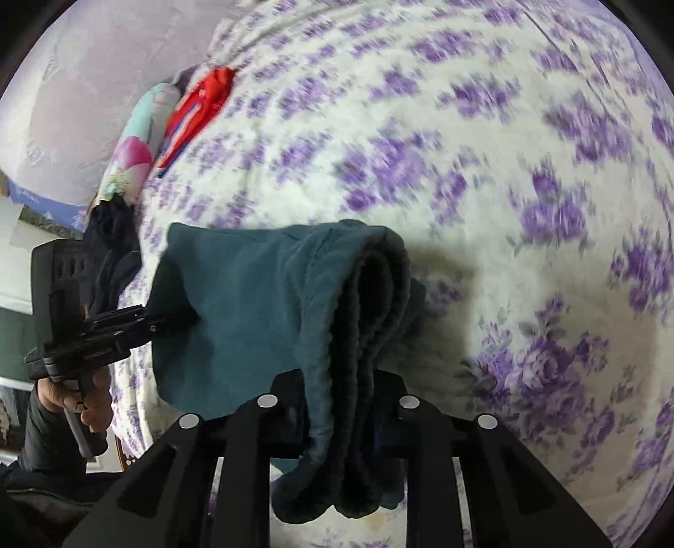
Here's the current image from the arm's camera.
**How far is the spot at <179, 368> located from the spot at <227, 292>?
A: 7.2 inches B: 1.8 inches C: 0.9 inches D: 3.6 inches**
D

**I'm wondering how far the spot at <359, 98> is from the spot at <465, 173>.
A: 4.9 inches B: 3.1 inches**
A

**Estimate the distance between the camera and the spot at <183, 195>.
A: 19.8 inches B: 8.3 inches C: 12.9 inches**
C

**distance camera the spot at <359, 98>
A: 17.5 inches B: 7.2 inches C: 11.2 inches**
B

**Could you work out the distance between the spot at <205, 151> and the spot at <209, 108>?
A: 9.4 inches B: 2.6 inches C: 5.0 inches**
C

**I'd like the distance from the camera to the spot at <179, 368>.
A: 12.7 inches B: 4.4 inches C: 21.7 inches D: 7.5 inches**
D

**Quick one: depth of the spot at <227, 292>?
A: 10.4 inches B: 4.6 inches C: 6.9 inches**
C

